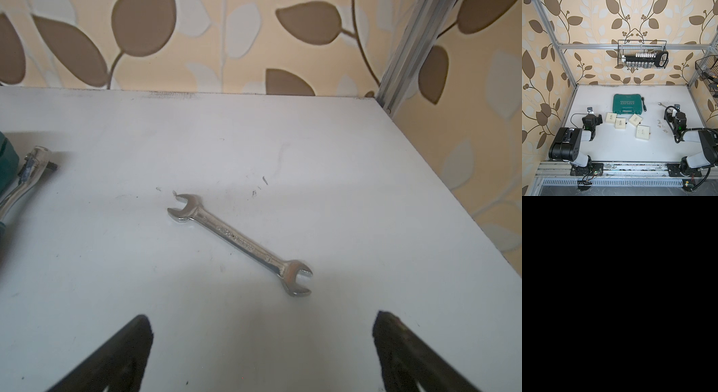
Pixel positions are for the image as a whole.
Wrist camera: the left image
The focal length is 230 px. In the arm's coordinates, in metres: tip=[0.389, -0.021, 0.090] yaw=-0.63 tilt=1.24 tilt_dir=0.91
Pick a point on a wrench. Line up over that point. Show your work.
Wrench: pixel (238, 242)
Going straight down, the gripper lands at: (248, 370)
Offset right in the picture: about -0.011 m
Offset up in the picture: about 0.085 m
Picture right, in the arm's axes = (cos(yaw), sin(yaw)) = (cos(-0.63), sin(-0.63)) = (0.808, -0.589)
Picture up, in the arm's axes = (-sin(yaw), cos(yaw)) = (0.589, 0.808)
Move = offset right * picture right + offset up * picture up = -0.011 * (0.808, -0.589) + 0.085 * (0.589, 0.808) = (0.041, 0.075) m
New position = tip + move = (0.389, -0.021) + (0.041, 0.075) = (0.430, 0.054) m
Length of the move = sqrt(0.041^2 + 0.075^2) = 0.085 m
Lined up before the move (within 0.02 m)? 0.085 >= 0.02, so no
